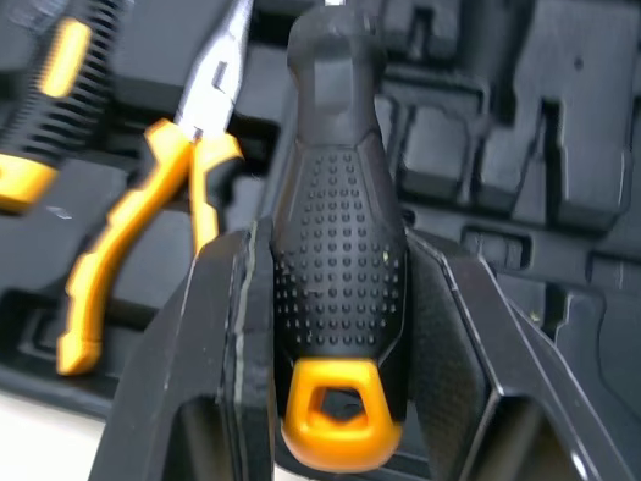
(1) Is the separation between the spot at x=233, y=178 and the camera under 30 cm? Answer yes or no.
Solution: yes
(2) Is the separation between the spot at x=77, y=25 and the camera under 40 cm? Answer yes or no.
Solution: yes
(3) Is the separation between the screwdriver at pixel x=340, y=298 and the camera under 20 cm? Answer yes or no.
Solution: yes
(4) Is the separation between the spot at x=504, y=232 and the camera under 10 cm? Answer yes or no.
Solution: no
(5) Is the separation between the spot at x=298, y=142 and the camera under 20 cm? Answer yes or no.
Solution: yes
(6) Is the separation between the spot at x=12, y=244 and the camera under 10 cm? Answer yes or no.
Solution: no
